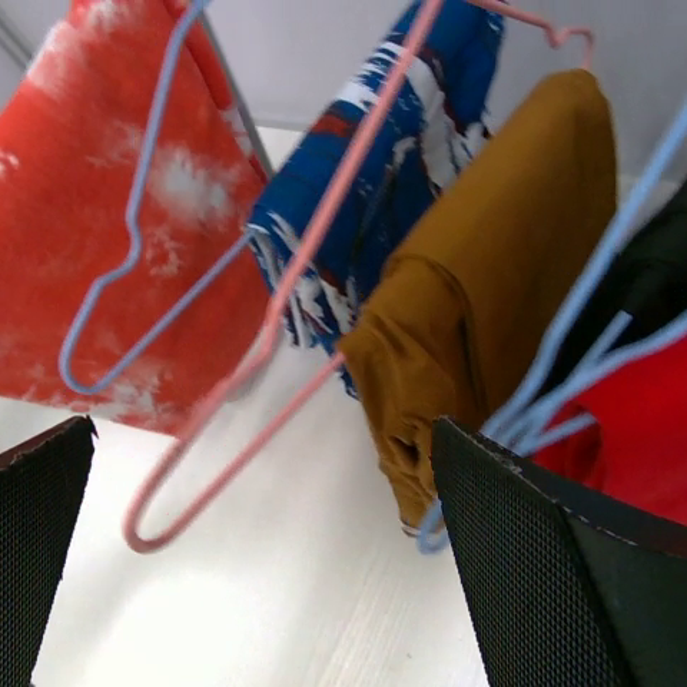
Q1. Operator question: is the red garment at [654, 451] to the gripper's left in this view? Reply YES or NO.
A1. NO

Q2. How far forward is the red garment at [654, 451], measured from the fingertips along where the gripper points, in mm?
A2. Close to 31 mm.

